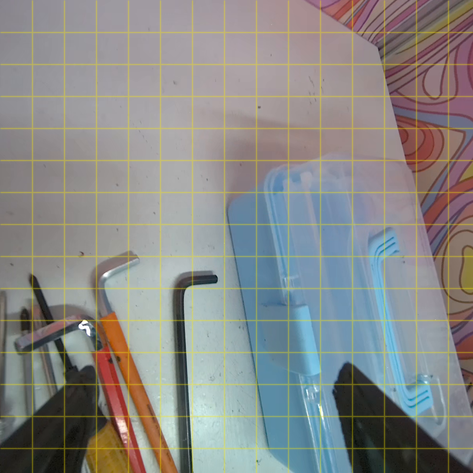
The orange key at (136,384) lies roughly 13.2 centimetres from the fingertips.
